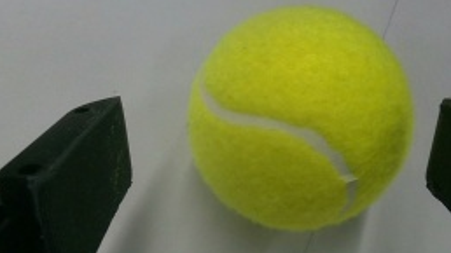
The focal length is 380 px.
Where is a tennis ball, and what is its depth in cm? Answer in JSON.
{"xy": [301, 117], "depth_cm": 8.7}
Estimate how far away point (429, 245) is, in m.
0.150
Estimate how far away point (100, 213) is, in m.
0.088
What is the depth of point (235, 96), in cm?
9.2
